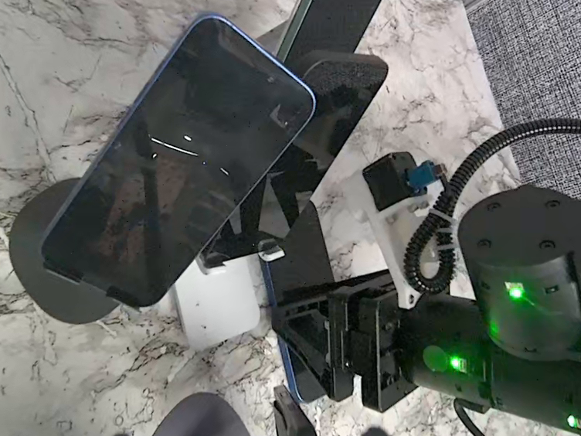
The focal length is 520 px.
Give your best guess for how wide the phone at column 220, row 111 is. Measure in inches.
The breadth of the phone at column 220, row 111 is about 2.7 inches.
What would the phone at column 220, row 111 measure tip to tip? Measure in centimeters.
Measured along its longest side, the phone at column 220, row 111 is about 14.4 centimeters.
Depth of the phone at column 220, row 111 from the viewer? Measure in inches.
The estimated depth of the phone at column 220, row 111 from the camera is 9.4 inches.
